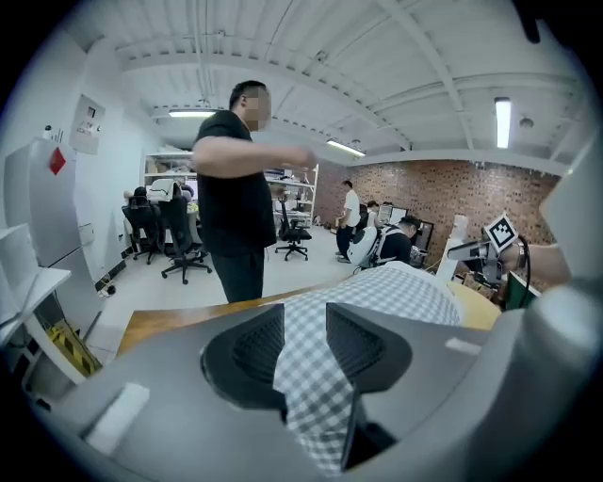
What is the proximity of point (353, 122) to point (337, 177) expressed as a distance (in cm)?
286.7

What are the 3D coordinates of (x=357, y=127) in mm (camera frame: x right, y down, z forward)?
(1279, -2662, 2856)

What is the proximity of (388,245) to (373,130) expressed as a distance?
3.243m

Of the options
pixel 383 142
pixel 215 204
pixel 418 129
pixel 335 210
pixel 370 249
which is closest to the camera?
pixel 215 204

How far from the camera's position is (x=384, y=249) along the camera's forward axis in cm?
121.4

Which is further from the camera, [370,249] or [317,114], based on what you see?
[317,114]

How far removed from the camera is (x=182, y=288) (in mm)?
1326

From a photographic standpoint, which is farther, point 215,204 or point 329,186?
point 329,186

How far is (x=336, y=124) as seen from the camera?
289.1 cm

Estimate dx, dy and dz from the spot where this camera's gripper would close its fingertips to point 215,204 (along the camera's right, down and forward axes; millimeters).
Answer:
(-348, -177, 377)

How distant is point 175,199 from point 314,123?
3382mm

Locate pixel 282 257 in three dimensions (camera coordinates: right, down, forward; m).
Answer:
(-0.417, 0.379, 2.618)

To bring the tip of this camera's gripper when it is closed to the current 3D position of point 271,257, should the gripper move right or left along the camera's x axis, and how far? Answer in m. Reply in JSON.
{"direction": "left", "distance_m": 0.601}

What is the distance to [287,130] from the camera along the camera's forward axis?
10.062 feet

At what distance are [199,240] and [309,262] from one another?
1.789 m

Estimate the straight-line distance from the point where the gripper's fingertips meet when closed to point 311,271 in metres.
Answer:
2.213

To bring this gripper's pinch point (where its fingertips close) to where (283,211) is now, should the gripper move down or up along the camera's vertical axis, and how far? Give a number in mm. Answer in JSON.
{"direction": "up", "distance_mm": 505}

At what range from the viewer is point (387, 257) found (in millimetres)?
1211

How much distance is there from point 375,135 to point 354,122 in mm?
785

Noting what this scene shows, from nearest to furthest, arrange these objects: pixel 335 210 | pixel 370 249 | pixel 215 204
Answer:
pixel 215 204
pixel 370 249
pixel 335 210

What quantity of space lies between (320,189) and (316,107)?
421.8 centimetres

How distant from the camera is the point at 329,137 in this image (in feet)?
11.833

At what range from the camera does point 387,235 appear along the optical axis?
1.230 metres

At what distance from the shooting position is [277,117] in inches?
108.49

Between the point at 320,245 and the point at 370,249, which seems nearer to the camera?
the point at 370,249

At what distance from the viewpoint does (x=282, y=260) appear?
8.207 feet

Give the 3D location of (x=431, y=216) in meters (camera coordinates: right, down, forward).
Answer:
(3.047, -0.486, 2.781)
